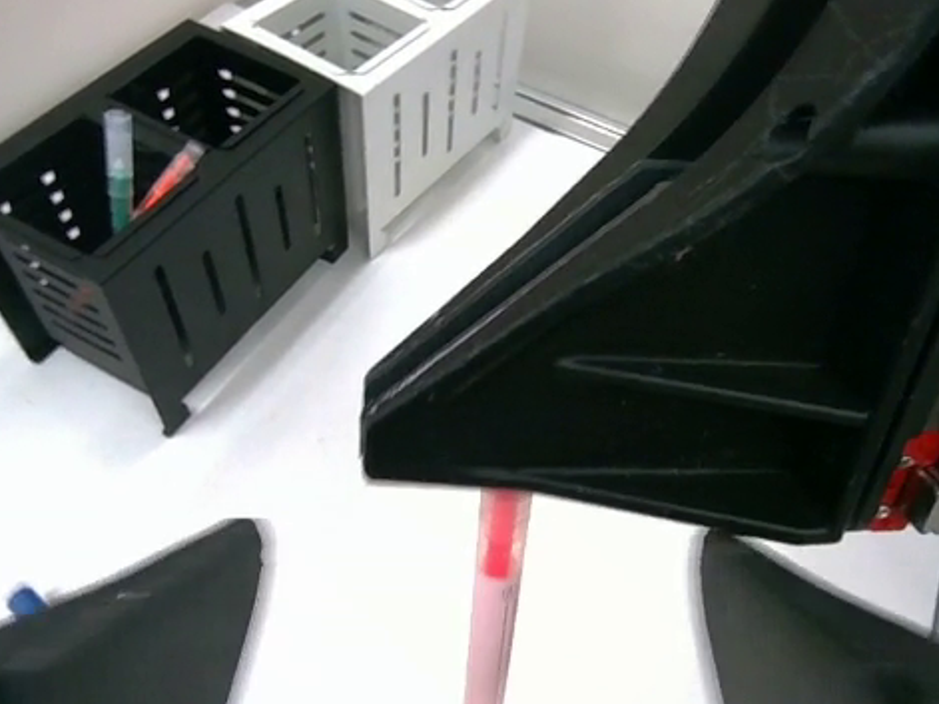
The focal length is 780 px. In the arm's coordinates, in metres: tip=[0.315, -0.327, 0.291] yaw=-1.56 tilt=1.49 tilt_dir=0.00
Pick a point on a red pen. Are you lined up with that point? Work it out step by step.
Red pen: pixel (172, 170)
Going straight down, the gripper lands at: (475, 538)
Error right in the image ~ -0.149 m
Error up in the image ~ 0.263 m
Image right, in the arm's axes = (cos(yaw), sin(yaw)) = (cos(-1.56), sin(-1.56)) = (0.011, -1.000)
Image up, in the arm's axes = (-sin(yaw), cos(yaw)) = (1.000, 0.011)
Move = error right * image right + error up * image up = -0.149 * (0.011, -1.000) + 0.263 * (1.000, 0.011) = (0.261, 0.152) m
New position = tip + move = (0.315, -0.327) + (0.261, 0.152) = (0.576, -0.175) m
Length of the move = sqrt(0.261**2 + 0.152**2) = 0.302 m
Lined up (within 0.02 m)? 0.302 >= 0.02, so no
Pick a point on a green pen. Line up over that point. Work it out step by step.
Green pen: pixel (120, 162)
Going straight down, the gripper lands at: (475, 538)
Error right in the image ~ -0.172 m
Error up in the image ~ 0.260 m
Image right, in the arm's axes = (cos(yaw), sin(yaw)) = (cos(-1.56), sin(-1.56)) = (0.011, -1.000)
Image up, in the arm's axes = (-sin(yaw), cos(yaw)) = (1.000, 0.011)
Move = error right * image right + error up * image up = -0.172 * (0.011, -1.000) + 0.260 * (1.000, 0.011) = (0.258, 0.175) m
New position = tip + move = (0.315, -0.327) + (0.258, 0.175) = (0.573, -0.152) m
Length of the move = sqrt(0.258**2 + 0.175**2) = 0.312 m
Lined up to begin with (within 0.02 m)? 0.312 >= 0.02, so no
